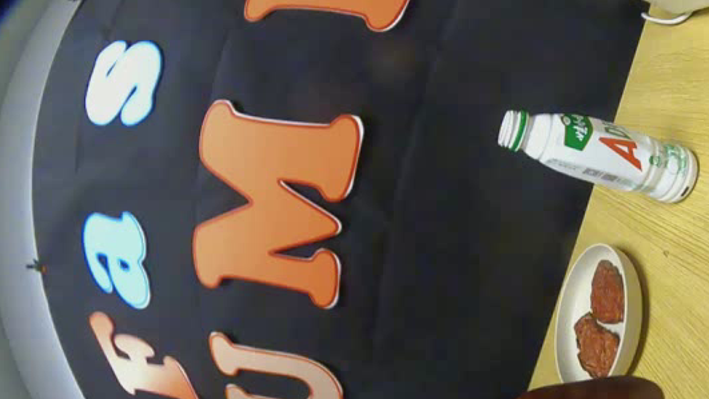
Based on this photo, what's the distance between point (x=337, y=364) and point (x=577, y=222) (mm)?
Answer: approximately 561 millimeters
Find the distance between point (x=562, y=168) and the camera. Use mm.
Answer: approximately 345 millimeters
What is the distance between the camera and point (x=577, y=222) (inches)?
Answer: approximately 25.7 inches
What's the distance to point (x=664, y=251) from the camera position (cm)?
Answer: approximately 33.9 centimeters
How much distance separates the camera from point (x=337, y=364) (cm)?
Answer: approximately 80.8 centimeters
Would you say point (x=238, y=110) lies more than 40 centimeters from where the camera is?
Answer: yep
